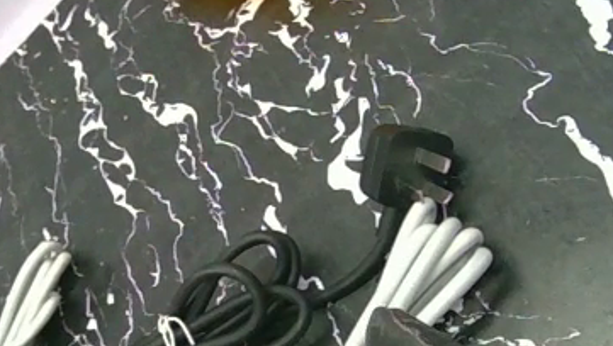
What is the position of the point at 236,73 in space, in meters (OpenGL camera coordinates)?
(-0.043, 0.059, -0.445)

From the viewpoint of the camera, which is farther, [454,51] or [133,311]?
[133,311]

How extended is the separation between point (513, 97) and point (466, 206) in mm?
53

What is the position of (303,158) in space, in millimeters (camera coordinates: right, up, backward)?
(-3, 7, -400)

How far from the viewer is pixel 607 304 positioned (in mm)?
302

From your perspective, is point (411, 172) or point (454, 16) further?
point (454, 16)

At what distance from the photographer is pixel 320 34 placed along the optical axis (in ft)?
1.380

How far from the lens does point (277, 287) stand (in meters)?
0.350

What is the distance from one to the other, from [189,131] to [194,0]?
3.68 inches

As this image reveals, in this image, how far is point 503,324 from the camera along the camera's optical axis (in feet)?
1.043

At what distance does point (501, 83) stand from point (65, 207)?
0.294 meters

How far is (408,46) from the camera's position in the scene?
0.388 meters

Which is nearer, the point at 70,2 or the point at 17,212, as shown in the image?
the point at 17,212

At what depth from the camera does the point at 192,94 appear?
1.506 feet

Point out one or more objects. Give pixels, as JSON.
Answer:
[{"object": "black coiled cable", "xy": [219, 314]}]

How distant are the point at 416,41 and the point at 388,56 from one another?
0.016 m

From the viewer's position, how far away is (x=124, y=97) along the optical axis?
0.493 m

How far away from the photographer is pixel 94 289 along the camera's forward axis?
1.481 feet
